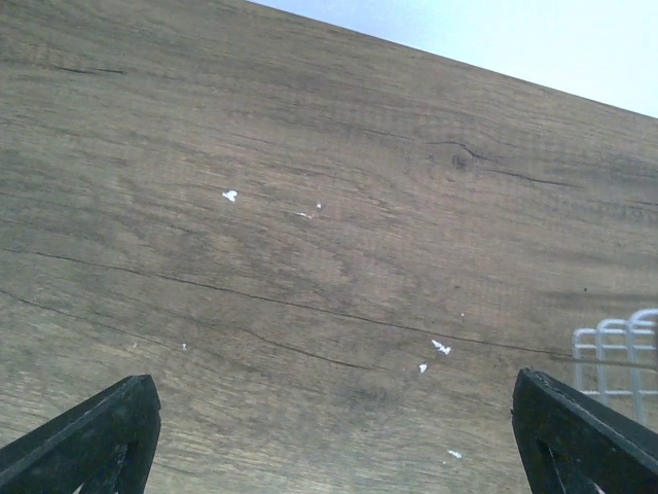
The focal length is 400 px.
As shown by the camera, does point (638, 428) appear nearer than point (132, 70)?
Yes

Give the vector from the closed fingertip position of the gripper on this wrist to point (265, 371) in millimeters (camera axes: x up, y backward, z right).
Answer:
(-45, -171, -45)

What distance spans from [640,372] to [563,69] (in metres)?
0.246

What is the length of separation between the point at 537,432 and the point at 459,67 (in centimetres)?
32.7

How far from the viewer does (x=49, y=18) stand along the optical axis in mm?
298

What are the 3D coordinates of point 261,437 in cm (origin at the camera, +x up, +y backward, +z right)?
(-12.0, -25.7, -4.6)

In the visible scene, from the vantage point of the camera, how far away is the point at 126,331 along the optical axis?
10.21 inches

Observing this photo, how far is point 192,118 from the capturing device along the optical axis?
0.296m

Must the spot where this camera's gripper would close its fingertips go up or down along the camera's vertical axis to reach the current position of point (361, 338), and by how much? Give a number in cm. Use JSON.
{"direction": "down", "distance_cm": 2.6}

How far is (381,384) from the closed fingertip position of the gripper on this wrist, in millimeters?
191

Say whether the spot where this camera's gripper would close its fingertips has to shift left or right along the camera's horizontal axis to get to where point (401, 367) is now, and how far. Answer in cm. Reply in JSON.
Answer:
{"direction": "right", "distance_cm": 4.7}

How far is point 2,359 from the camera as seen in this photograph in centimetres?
24.6

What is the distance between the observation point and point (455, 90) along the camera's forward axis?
0.333 meters

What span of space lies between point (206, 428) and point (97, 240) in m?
0.144

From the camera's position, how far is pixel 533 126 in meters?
0.336

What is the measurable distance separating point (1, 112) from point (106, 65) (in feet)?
0.254

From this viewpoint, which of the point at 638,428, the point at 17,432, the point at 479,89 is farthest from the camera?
the point at 479,89

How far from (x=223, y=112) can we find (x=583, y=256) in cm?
30.1

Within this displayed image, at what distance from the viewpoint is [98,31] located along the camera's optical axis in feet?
0.988

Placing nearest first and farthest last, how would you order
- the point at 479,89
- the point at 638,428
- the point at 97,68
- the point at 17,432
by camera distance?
the point at 638,428, the point at 17,432, the point at 97,68, the point at 479,89

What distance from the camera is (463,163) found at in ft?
1.048

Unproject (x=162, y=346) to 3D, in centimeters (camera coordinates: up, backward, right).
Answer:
(-6.2, -26.1, -11.1)

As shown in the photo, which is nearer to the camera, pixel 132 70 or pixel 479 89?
pixel 132 70

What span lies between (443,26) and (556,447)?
1.051ft

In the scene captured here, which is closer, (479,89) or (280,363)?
(280,363)

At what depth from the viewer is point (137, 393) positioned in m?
0.085

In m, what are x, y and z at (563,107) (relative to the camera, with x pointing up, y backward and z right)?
(0.124, -0.345, 0.200)
